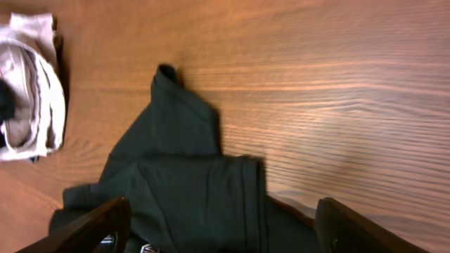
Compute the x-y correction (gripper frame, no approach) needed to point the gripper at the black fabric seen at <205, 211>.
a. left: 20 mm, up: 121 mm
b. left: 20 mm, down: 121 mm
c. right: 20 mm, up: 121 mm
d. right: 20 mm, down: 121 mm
b.
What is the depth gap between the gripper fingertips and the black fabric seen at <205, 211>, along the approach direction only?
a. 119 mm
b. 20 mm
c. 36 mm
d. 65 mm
a.
